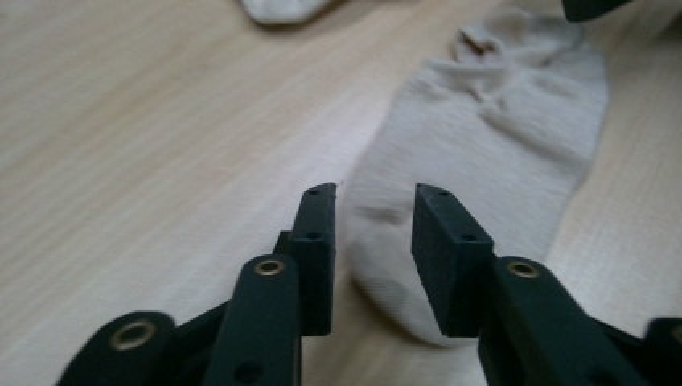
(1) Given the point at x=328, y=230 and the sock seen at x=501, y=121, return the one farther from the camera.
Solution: sock seen at x=501, y=121
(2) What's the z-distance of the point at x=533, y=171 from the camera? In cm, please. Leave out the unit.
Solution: 14.5
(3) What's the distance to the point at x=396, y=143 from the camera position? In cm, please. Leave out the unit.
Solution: 15.5
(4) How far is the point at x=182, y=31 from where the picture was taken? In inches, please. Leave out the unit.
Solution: 7.4
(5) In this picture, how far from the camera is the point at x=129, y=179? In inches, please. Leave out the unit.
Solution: 5.7
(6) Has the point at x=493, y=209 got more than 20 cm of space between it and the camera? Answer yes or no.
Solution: no
